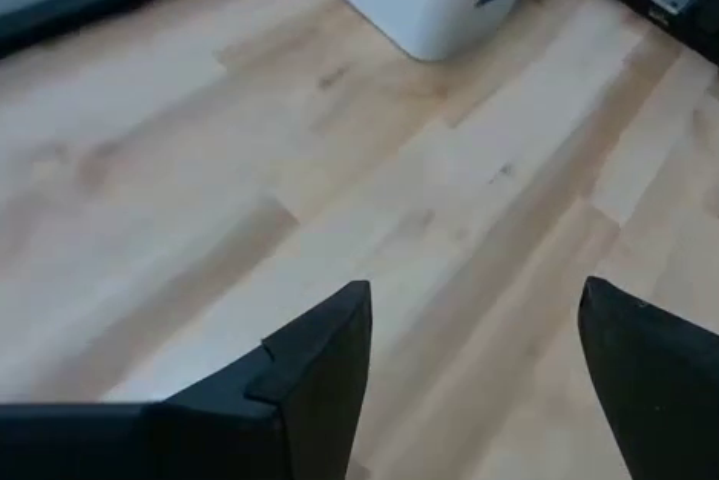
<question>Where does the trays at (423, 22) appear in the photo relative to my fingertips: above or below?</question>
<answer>above</answer>
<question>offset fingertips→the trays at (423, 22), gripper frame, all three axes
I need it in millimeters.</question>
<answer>left by 14 mm / up by 69 mm / forward by 334 mm</answer>
